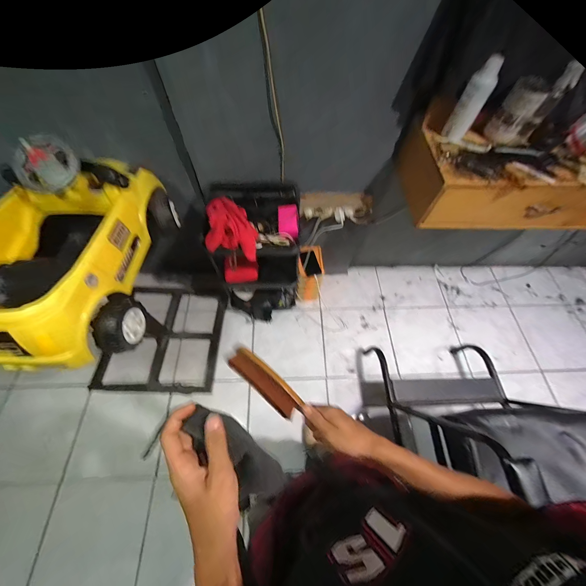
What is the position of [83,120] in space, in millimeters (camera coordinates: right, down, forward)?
(-684, -561, 801)

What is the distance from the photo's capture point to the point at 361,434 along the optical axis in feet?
1.224

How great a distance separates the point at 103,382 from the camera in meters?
1.240

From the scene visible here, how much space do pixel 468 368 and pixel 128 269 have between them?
5.257 ft

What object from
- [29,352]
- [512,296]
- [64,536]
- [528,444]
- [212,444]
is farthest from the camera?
[512,296]

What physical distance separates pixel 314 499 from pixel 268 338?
3.298ft

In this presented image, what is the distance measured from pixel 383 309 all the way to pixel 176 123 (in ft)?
4.296

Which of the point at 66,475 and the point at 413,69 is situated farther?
the point at 66,475

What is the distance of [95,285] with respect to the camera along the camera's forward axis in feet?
2.059

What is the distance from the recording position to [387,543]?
24.6 centimetres

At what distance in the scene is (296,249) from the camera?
0.961m

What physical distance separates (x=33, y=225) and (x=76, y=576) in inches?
53.80

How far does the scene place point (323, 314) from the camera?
1.433 m

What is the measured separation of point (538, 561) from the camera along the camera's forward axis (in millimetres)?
185

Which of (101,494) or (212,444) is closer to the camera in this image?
(212,444)

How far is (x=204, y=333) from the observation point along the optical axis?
55.28 inches

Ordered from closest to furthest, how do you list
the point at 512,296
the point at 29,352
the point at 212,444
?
the point at 212,444, the point at 29,352, the point at 512,296

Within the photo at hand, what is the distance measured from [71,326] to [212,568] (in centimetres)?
58.8

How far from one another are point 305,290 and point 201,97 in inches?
37.18

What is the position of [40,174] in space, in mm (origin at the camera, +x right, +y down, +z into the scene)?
(-686, -321, 667)

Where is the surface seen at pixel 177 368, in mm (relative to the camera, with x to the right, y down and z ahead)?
(-611, 402, 1303)

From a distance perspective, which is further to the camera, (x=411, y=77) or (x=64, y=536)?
(x=64, y=536)

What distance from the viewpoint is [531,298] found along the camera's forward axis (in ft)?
4.874
